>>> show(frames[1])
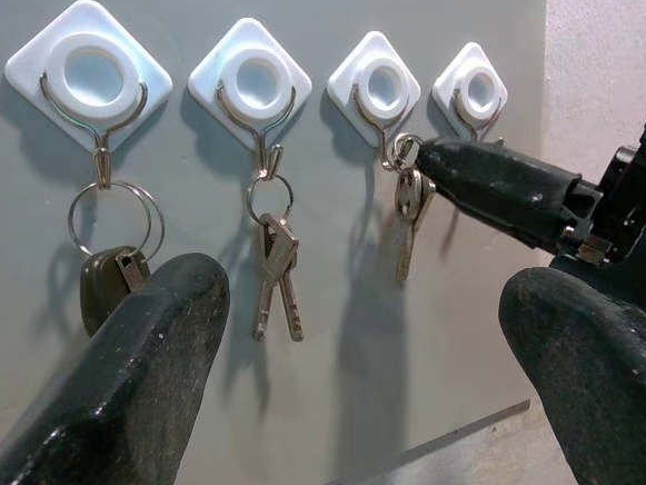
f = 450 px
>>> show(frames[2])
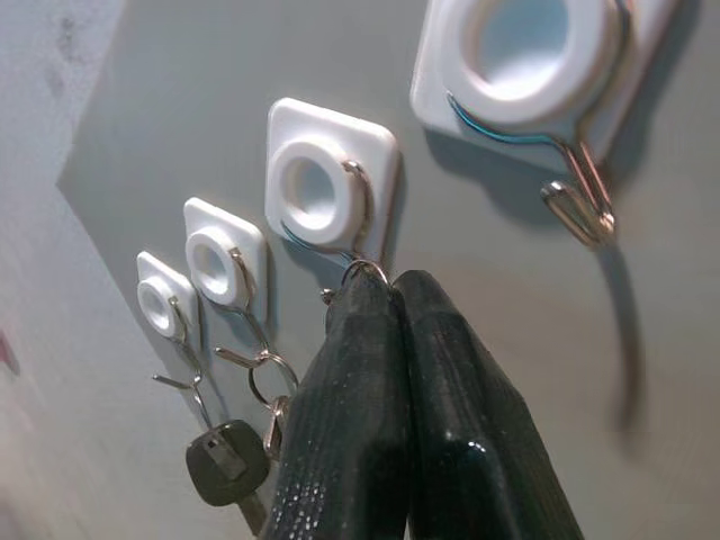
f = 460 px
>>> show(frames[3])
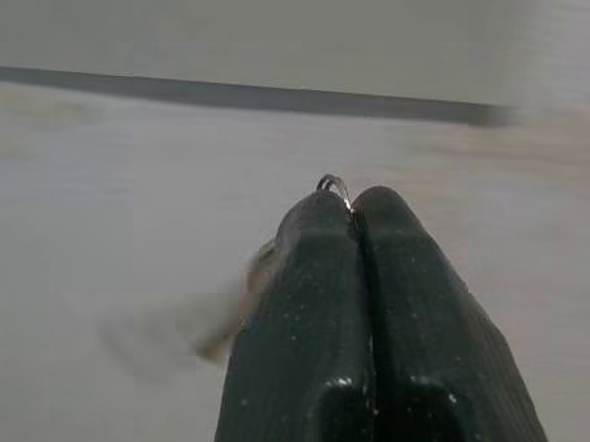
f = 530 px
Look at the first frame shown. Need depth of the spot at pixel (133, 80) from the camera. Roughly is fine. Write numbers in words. Sixteen centimetres
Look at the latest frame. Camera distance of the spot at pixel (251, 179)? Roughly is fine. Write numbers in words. Twenty-seven centimetres
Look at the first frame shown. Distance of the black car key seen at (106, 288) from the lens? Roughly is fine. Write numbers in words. Fifteen centimetres
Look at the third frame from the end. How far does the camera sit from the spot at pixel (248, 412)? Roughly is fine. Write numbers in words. Twenty-one centimetres
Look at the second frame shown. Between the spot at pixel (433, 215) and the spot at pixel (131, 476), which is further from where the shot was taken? The spot at pixel (131, 476)
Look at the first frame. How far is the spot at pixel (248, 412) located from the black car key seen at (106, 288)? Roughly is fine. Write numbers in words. Nine centimetres
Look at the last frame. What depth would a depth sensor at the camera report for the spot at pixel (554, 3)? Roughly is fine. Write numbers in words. Twenty centimetres
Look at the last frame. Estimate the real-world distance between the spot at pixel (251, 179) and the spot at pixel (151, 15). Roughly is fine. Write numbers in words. Nine centimetres
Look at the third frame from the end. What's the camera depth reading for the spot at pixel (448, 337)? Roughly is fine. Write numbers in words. Twenty-six centimetres
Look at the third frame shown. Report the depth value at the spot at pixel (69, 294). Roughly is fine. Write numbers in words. Thirty-four centimetres
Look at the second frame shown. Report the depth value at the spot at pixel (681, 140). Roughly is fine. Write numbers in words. Eight centimetres
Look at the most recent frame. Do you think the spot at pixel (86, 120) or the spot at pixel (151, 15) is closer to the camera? The spot at pixel (151, 15)
